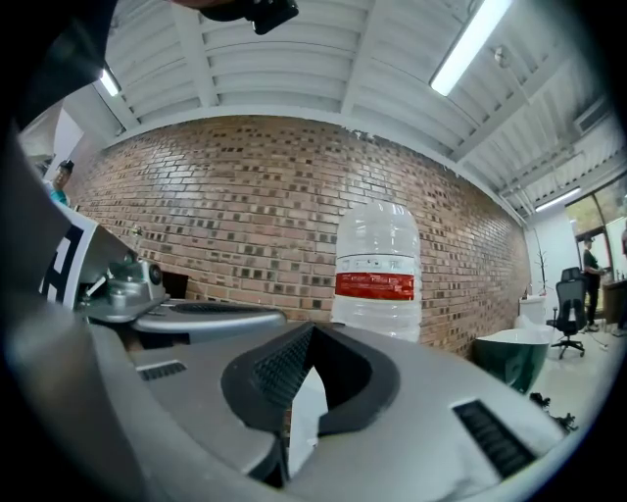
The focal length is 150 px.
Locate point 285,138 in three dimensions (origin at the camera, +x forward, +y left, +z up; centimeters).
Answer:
(95.4, 22.4, 82.8)

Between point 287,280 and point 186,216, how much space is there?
2.365 ft

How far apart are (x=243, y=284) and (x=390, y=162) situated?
4.556 feet

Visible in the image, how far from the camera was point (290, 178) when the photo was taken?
86.2cm

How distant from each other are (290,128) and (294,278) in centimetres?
115.4

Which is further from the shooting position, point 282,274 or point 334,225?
point 334,225

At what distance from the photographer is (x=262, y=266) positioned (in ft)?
2.33

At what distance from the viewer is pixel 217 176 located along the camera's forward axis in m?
0.80

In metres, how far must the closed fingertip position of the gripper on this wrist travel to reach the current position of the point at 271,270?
0.64

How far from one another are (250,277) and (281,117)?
4.404 ft

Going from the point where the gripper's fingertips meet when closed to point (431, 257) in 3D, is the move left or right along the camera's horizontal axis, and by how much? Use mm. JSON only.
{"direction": "right", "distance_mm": 827}

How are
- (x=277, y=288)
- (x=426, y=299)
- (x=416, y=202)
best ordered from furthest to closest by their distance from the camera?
(x=416, y=202) → (x=426, y=299) → (x=277, y=288)

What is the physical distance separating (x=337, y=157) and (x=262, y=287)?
1.00 meters

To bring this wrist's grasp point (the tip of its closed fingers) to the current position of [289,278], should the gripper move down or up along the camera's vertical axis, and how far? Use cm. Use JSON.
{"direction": "down", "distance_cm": 9.7}

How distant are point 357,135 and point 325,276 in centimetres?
122.3

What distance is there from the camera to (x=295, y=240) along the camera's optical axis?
0.77m

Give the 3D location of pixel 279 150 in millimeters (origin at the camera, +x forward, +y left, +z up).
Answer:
(915, 250, 690)

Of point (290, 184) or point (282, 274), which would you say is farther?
point (290, 184)

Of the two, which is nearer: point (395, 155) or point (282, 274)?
point (282, 274)

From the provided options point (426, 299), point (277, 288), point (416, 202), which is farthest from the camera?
point (416, 202)

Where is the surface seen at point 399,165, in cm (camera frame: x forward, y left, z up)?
(107.1, -72.0, 71.6)

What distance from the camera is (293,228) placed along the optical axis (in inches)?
30.80

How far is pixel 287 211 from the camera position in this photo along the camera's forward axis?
0.80 meters

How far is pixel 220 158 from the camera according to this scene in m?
0.84

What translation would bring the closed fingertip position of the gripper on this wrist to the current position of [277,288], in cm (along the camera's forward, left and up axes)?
(58.7, 17.5, -14.2)

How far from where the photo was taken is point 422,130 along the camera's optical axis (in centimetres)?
128.6

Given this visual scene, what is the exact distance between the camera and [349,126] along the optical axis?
1.11m
